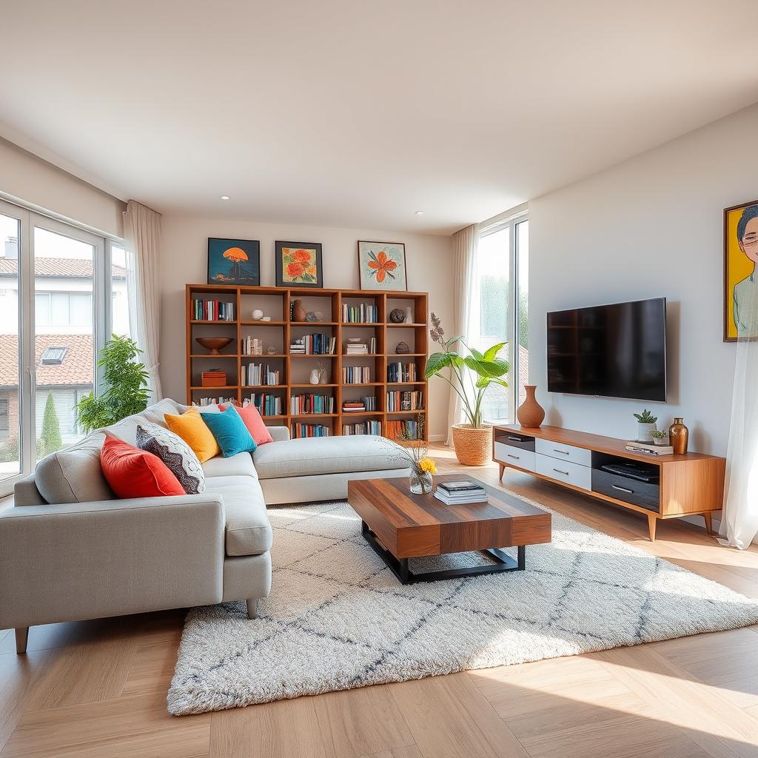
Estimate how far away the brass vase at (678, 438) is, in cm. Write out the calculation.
Edges: (678, 417), (678, 454)
Physical size ≈ 24.2 cm
Apparent size = 454 - 417 = 37 px
Focal length ≈ 540 px
Distance from the camera = focal length * physical size / apparent size = 540 * 24.2 / 37 = 353.2 cm
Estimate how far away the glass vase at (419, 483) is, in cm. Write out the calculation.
Edges: (418, 470), (418, 494)
Physical size ≈ 13.7 cm
Apparent size = 494 - 470 = 24 px
Distance from the camera = focal length * physical size / apparent size = 540 * 13.7 / 24 = 308.2 cm
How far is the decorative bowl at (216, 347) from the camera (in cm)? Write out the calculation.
Edges: (195, 339), (233, 339)
Physical size ≈ 40.5 cm
Apparent size = 233 - 195 = 38 px
Distance from the camera = focal length * physical size / apparent size = 540 * 40.5 / 38 = 575.5 cm
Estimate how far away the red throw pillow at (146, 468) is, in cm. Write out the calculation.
Edges: (99, 454), (186, 493)
Physical size ≈ 38.2 cm
Apparent size = sqrt((186 - 99)^2 + (493 - 454)^2) = 95 px
Distance from the camera = focal length * physical size / apparent size = 540 * 38.2 / 95 = 217.1 cm
